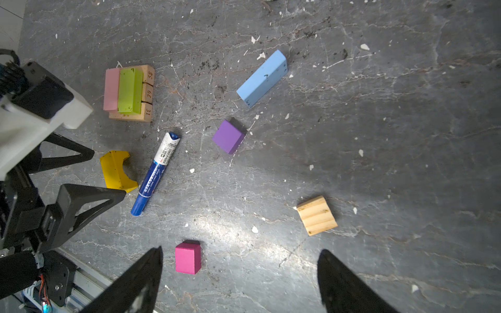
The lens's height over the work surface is 21.3 cm.
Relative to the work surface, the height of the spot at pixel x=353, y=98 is 0.0 cm.
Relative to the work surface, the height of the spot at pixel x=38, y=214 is 11.5 cm.
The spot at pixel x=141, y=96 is 1.6 cm above the work surface.
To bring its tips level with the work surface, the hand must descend 12.1 cm.
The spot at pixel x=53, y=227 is 10.9 cm above the work surface.
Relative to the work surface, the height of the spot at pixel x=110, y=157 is 2.8 cm.
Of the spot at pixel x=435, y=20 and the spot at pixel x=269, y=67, the spot at pixel x=435, y=20 is lower.
